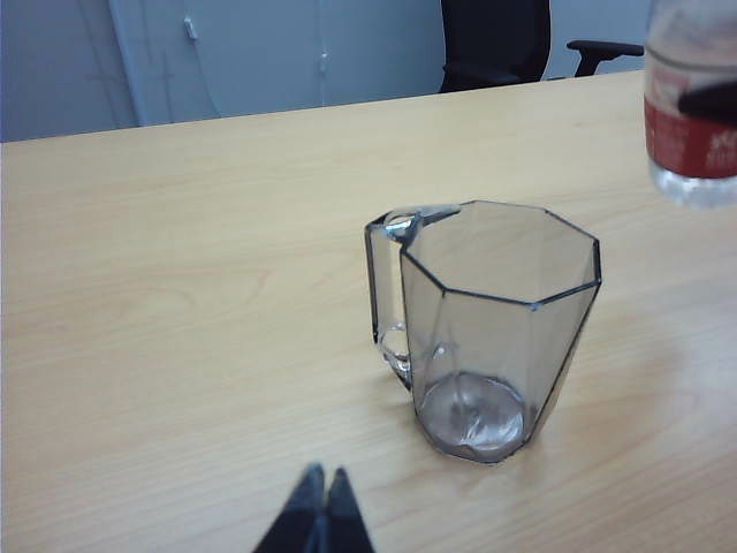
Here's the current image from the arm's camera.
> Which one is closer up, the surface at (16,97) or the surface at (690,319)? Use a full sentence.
Depth-wise, of the surface at (16,97) and the surface at (690,319), the nearer is the surface at (690,319).
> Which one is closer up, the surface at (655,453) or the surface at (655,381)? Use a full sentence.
Depth-wise, of the surface at (655,453) and the surface at (655,381), the nearer is the surface at (655,453).
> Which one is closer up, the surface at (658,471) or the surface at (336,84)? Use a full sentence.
Depth-wise, of the surface at (658,471) and the surface at (336,84), the nearer is the surface at (658,471).
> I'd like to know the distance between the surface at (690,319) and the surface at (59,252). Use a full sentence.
The surface at (59,252) lies at a distance from the surface at (690,319) of about 45.3 centimetres.
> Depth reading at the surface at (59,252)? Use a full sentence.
The camera sees the surface at (59,252) at a depth of 40.6 centimetres.
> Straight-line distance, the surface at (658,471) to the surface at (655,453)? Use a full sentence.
Going straight from the surface at (658,471) to the surface at (655,453) covers 1.1 centimetres.
